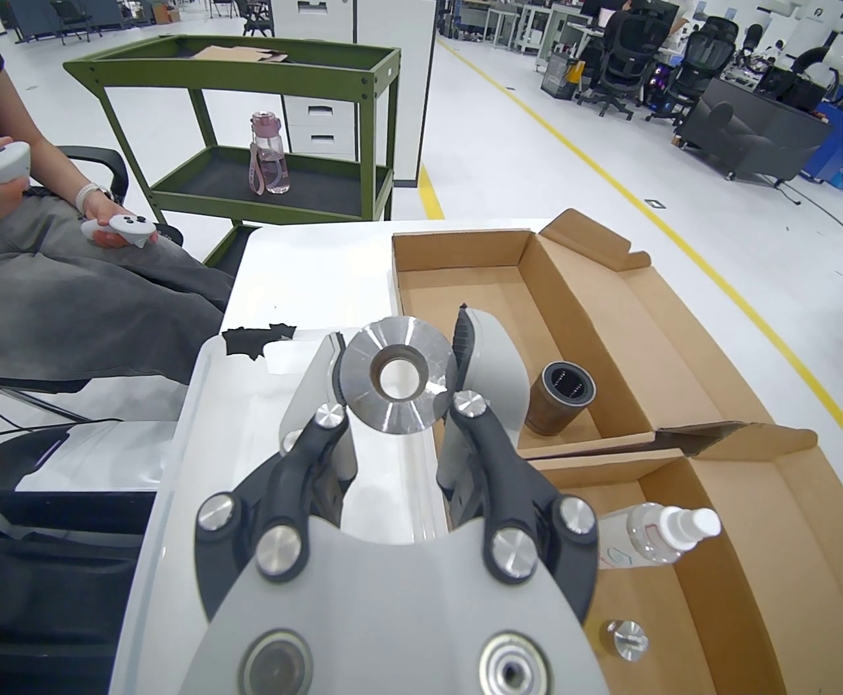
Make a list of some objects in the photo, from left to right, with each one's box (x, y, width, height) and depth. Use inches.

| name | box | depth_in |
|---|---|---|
| green metal cart | [64, 36, 336, 229] | 38.9 |
| black tape piece | [222, 323, 74, 38] | 11.6 |
| pink water bottle | [249, 111, 41, 84] | 37.4 |
| white filing cabinet | [272, 0, 164, 186] | 65.2 |
| small silver metal cylinder | [526, 361, 70, 75] | 12.8 |
| black office chair | [577, 13, 93, 107] | 114.2 |
| clear plastic bottle | [599, 502, 122, 67] | 7.5 |
| small silver metal cylinder | [599, 620, 50, 42] | 7.8 |
| black office chair | [645, 31, 91, 96] | 101.1 |

